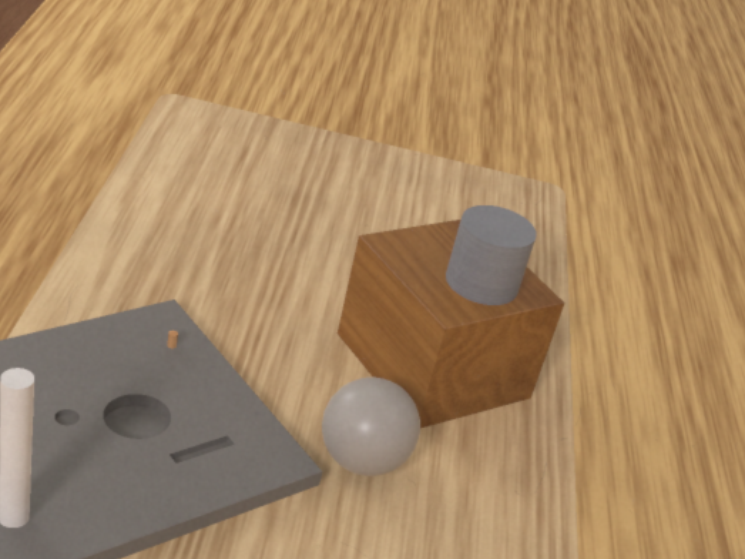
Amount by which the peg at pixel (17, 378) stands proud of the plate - 2.5 inches
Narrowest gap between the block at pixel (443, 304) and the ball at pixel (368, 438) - 0.6 inches
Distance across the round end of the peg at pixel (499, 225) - 1.3 inches
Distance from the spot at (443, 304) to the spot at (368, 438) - 2.8 inches
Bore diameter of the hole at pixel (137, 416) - 1.0 inches
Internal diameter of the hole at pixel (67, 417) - 0.4 inches
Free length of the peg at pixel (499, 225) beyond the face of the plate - 1.2 inches
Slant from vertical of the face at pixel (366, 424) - 41°
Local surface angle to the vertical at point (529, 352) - 0°
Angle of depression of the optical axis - 34°
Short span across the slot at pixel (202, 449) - 0.2 inches
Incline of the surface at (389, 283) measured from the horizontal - 89°
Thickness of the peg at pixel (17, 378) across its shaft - 0.4 inches
